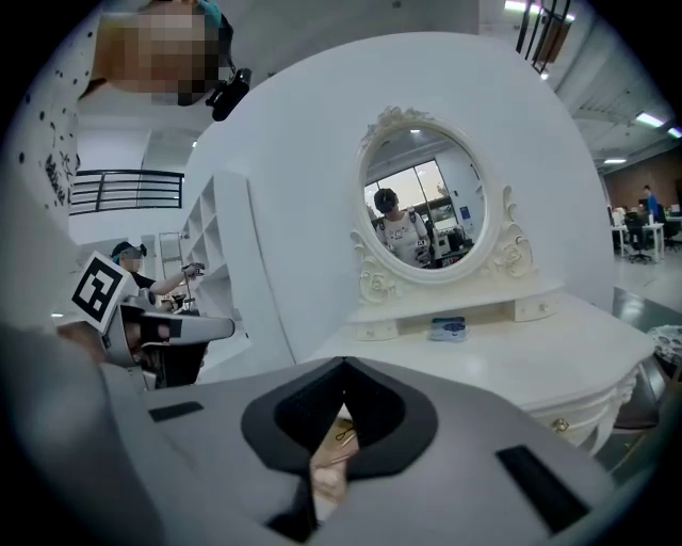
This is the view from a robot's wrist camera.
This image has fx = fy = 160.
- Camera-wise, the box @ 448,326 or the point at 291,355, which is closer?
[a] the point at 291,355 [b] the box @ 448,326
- [b]
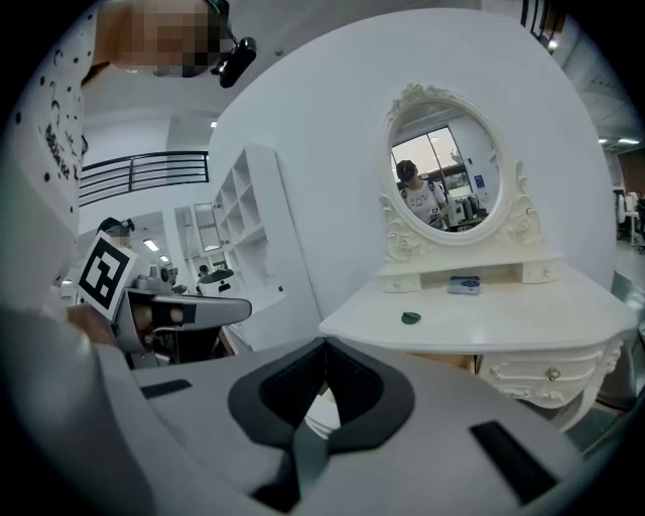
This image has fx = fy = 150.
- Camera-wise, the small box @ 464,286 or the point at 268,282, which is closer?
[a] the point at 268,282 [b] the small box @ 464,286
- [b]
